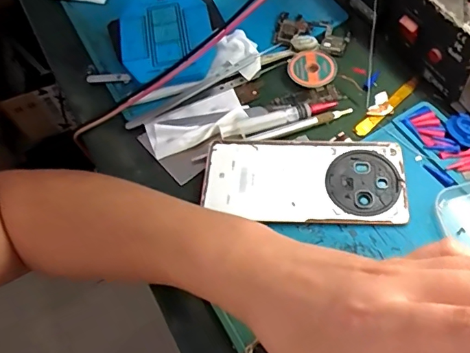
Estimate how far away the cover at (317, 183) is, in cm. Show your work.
Edge pixels: (203, 183), (405, 183)
Actual size ≈ 16.4 cm
Size in the image = 405 - 203 = 202 px
Focal length ≈ 470 px
Depth = focal length · actual size / size in the image = 470 · 16.4 / 202 = 38.2 cm
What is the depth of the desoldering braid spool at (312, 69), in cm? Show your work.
Edge pixels: (287, 69), (337, 69)
Actual size ≈ 4.8 cm
Size in the image = 337 - 287 = 50 px
Depth = focal length · actual size / size in the image = 470 · 4.8 / 50 = 45.1 cm
